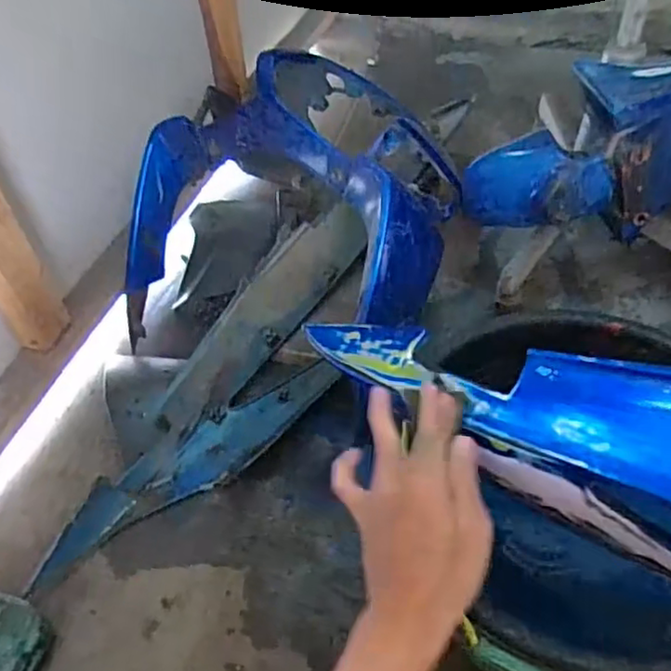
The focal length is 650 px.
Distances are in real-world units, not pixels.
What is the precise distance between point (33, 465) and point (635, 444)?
0.728 m

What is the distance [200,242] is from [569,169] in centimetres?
56.1

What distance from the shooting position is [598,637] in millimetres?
571

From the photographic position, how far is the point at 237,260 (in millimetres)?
1017

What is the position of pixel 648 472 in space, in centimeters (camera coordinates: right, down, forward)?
(19.4, 8.5, 40.3)

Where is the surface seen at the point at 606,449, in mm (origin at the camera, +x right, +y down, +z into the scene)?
(176, 74, 423)

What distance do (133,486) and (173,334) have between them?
11.70 inches

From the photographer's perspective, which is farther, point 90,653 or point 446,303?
point 446,303

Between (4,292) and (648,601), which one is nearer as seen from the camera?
(648,601)

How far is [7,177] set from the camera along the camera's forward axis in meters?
0.795

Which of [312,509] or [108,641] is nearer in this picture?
[108,641]

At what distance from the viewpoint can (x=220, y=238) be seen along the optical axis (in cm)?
103.7

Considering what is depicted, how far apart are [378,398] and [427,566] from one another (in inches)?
5.52

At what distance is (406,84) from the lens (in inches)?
56.42

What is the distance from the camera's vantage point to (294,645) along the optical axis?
27.70 inches

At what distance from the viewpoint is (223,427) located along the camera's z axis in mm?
859

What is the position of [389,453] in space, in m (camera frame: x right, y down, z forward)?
(0.040, 0.086, 0.475)

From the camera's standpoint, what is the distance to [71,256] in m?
0.914

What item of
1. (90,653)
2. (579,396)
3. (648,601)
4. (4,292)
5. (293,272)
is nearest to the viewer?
(579,396)

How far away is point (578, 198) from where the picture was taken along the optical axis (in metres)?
0.818

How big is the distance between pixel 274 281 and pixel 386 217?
0.238 meters

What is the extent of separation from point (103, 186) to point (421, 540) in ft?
2.588

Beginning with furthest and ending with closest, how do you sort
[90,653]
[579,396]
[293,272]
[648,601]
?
[293,272], [90,653], [648,601], [579,396]
